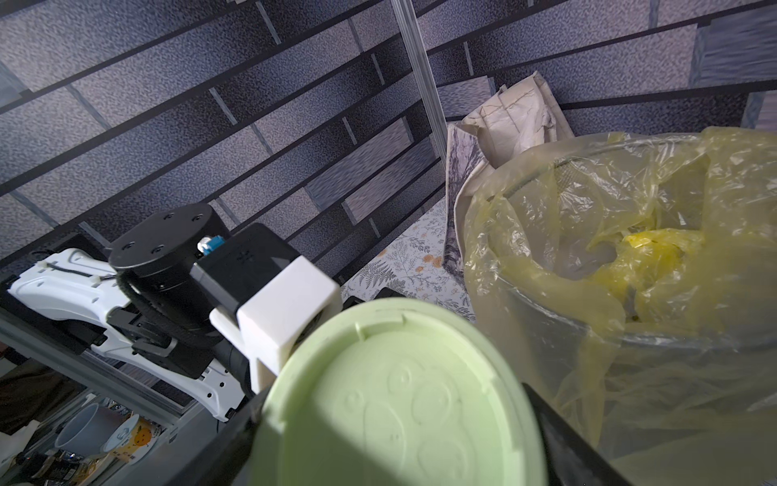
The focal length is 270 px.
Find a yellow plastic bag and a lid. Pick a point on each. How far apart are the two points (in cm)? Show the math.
Yellow plastic bag: pixel (621, 230), depth ≈ 28.4 cm
Lid: pixel (398, 402), depth ≈ 8.4 cm
Difference across the image ≈ 24.6 cm
Depth difference = 28.4 - 8.4 = 20.0 cm
Straight-line distance = √(difference across the image² + depth difference²) = √(24.6² + 20.0²) = 31.7 cm
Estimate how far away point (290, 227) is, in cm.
71.7
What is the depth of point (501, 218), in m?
0.284
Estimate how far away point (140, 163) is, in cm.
52.3
